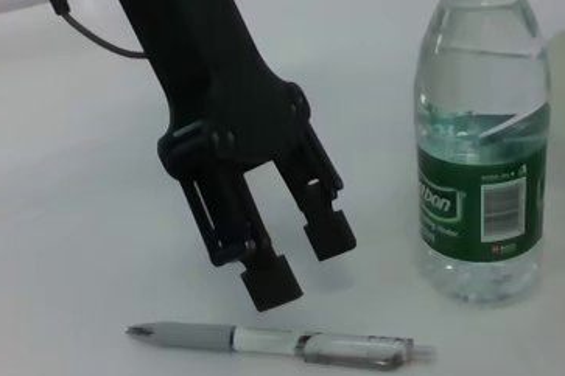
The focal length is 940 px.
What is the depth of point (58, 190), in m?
0.589
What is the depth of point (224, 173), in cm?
37.6
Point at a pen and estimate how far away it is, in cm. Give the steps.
Location: (277, 342)
Endpoints: (126, 332), (433, 357)
Span in pixels = sqrt((433 - 126)^2 + (357 - 332)^2) = 308 px
Physical span ≈ 15.0 cm
Depth = focal length * physical span / span in pixels = 940 * 15.0 / 308 = 45.8 cm
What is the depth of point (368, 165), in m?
0.580
